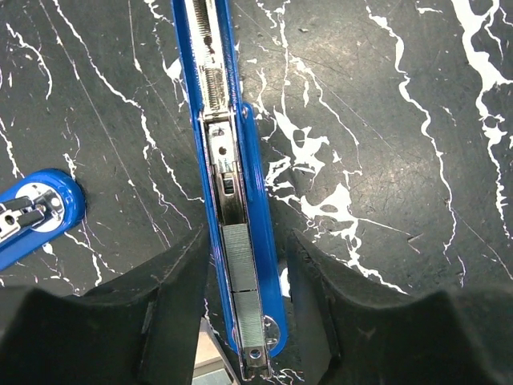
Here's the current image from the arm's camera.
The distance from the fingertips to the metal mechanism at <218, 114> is 57 mm.
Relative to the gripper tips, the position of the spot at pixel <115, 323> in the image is lower.
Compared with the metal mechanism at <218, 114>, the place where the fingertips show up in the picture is lower.
